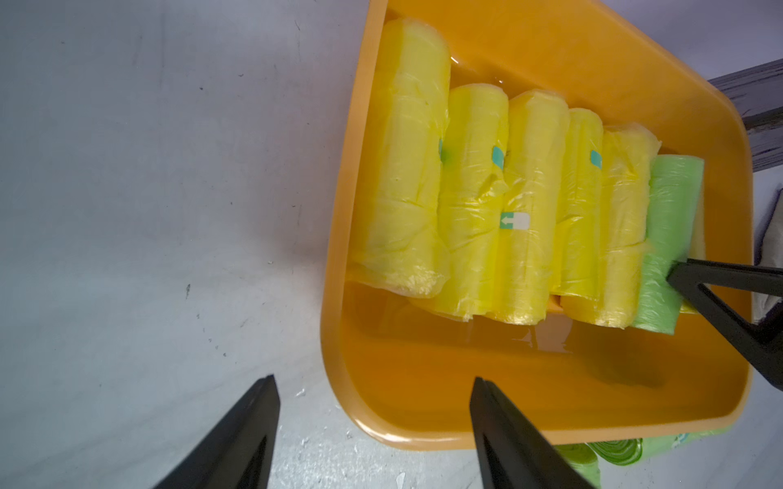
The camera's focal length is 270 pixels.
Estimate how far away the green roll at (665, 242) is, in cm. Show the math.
Actual size ~ 12.8 cm
Endpoints: (652, 330), (679, 155)
Apparent size = sqrt((679 - 652)**2 + (330 - 155)**2) = 177 px
Distance from the camera = focal length * actual size / apparent size = 270 * 12.8 / 177 = 19.5 cm
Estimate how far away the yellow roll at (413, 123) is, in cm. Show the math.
Actual size ~ 13.5 cm
Endpoints: (395, 292), (424, 24)
Apparent size = sqrt((424 - 395)**2 + (292 - 24)**2) = 270 px
Distance from the camera = focal length * actual size / apparent size = 270 * 13.5 / 270 = 13.5 cm
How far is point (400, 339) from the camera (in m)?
0.188
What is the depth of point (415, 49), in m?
0.145
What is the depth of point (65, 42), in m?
0.135
